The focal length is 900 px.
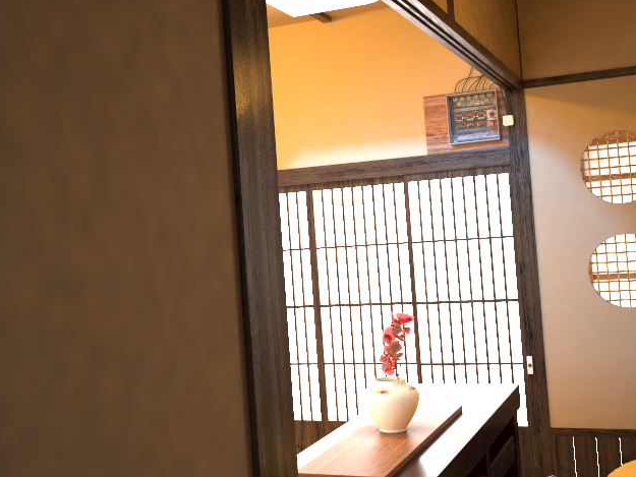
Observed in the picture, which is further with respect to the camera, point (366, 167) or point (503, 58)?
point (366, 167)

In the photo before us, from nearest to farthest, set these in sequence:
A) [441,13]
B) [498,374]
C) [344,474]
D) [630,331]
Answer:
[344,474] → [441,13] → [630,331] → [498,374]

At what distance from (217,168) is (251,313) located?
29 centimetres

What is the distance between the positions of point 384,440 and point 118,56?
6.10 feet

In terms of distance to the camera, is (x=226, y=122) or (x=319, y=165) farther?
(x=319, y=165)

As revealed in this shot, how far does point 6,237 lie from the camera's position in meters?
1.10

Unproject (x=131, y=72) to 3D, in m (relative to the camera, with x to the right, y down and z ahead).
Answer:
(-0.29, -0.26, 1.40)

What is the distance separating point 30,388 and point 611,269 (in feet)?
50.6

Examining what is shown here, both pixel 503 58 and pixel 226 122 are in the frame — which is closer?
pixel 226 122

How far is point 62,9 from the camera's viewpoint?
1.24 meters

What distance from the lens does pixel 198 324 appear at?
5.09 feet

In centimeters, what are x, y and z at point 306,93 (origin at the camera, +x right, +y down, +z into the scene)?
(-7, -96, 590)

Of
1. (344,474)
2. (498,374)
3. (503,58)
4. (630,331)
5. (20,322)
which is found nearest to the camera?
(20,322)

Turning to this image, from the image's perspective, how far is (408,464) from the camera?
8.77ft

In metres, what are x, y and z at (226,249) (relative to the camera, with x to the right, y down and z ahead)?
(-0.17, 0.02, 1.67)

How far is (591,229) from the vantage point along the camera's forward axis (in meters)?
5.30

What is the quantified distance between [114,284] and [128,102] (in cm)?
29

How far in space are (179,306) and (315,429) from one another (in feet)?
15.3

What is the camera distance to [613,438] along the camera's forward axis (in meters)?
5.29

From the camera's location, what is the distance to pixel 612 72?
523cm

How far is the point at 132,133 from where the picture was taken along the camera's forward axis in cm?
139

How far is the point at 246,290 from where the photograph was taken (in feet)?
5.61

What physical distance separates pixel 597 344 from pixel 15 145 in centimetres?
469
